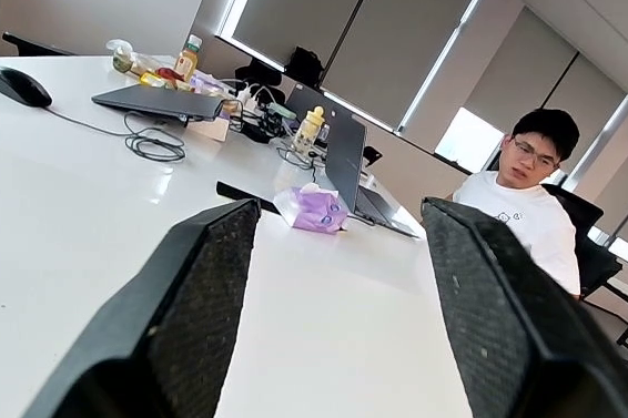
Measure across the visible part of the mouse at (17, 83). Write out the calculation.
Real size ≈ 4.7 cm
Endpoints: (10, 98), (24, 72)
Size in the image = √((24 − 10)² + (98 − 72)²) = 30 px
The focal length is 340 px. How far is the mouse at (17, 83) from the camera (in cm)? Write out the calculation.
Distance from the camera = focal length × real size ÷ size in the image = 340 × 4.7 ÷ 30 = 53.3 cm
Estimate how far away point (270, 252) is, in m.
0.500
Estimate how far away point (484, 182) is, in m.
1.213
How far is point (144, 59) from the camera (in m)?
1.134
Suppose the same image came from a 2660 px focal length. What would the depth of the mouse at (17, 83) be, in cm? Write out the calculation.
Distance from the camera = focal length × real size ÷ size in the image = 2660 × 4.7 ÷ 30 = 416.7 cm
